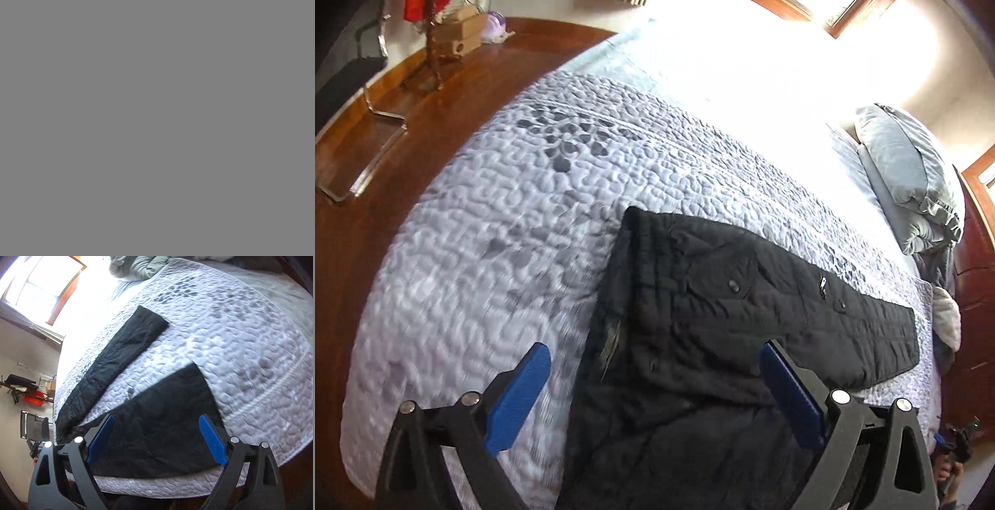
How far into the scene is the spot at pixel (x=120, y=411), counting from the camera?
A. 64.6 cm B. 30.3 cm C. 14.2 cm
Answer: B.
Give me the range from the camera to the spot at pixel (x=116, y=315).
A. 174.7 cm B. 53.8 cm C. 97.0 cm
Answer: B.
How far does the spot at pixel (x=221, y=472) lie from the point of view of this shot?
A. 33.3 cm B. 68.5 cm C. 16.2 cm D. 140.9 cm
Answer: C.
